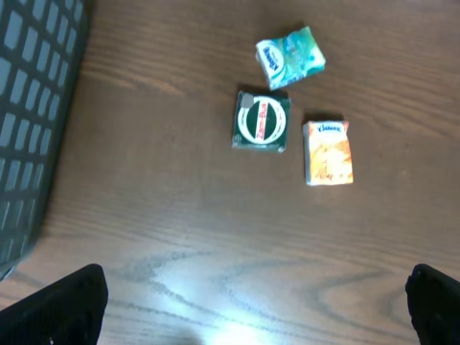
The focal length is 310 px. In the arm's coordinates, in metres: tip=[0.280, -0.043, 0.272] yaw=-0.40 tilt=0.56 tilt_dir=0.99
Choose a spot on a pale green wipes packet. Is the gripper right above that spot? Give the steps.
Pale green wipes packet: pixel (288, 56)
Where the gripper would land: (226, 222)
Gap right in the picture ≈ 0.066 m
Gap up in the picture ≈ 0.193 m
Picture right, in the arm's axes = (cos(yaw), sin(yaw)) = (cos(-0.40), sin(-0.40)) = (0.921, -0.389)
Picture up, in the arm's axes = (-sin(yaw), cos(yaw)) = (0.389, 0.921)
Move = gap right * picture right + gap up * picture up = 0.066 * (0.921, -0.389) + 0.193 * (0.389, 0.921) = (0.136, 0.152) m
Target = tip + move = (0.280, -0.043) + (0.136, 0.152) = (0.416, 0.109) m
Length of the move = sqrt(0.136^2 + 0.152^2) = 0.204 m
Lined up (within 0.02 m)? 0.204 >= 0.02, so no
